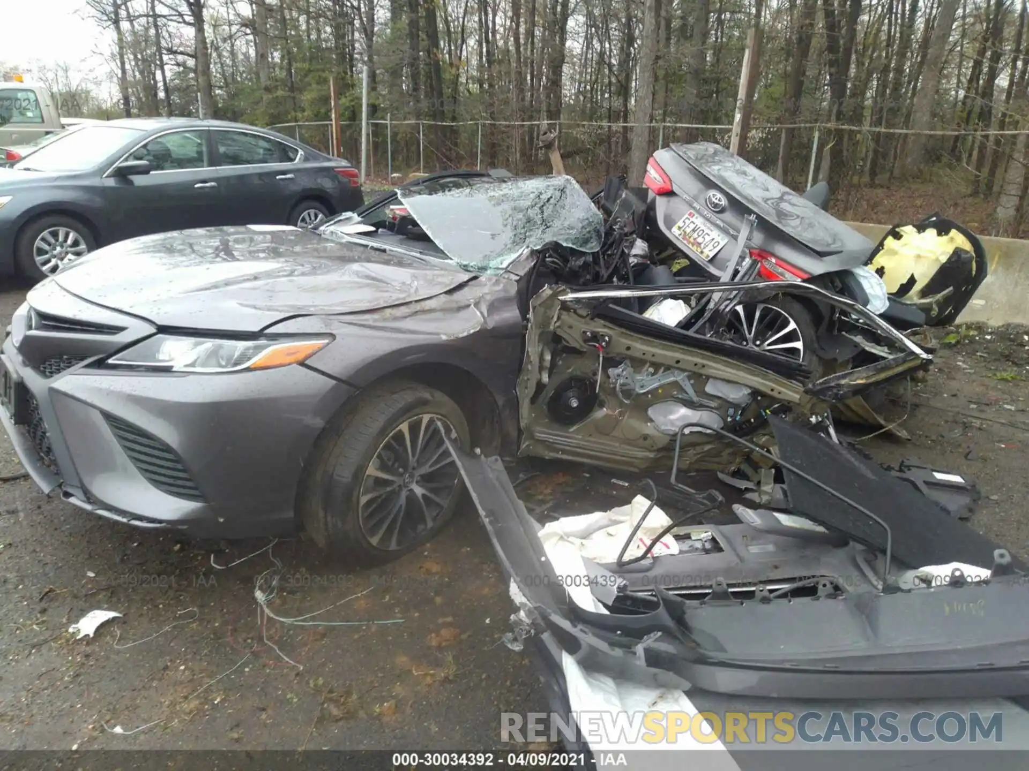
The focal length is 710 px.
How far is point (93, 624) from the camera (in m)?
2.500
